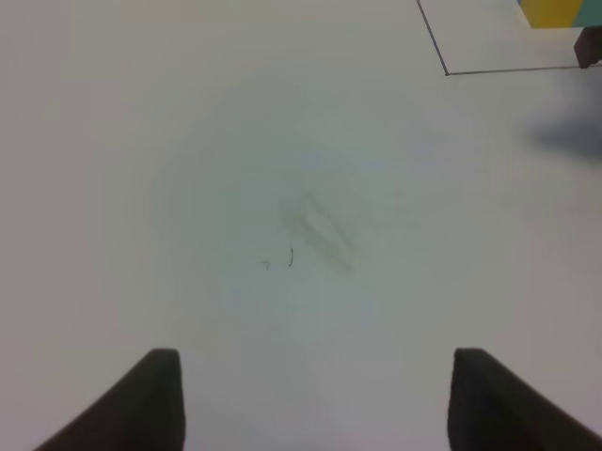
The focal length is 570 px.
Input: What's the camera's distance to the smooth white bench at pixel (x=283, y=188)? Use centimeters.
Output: 40.9 cm
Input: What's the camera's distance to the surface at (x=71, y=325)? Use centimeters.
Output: 34.9 cm
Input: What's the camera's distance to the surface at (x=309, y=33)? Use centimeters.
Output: 50.7 cm
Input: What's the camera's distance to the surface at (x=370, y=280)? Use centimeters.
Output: 36.7 cm
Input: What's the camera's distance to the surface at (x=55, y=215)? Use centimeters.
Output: 39.5 cm
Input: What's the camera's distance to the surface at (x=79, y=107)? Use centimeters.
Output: 45.3 cm
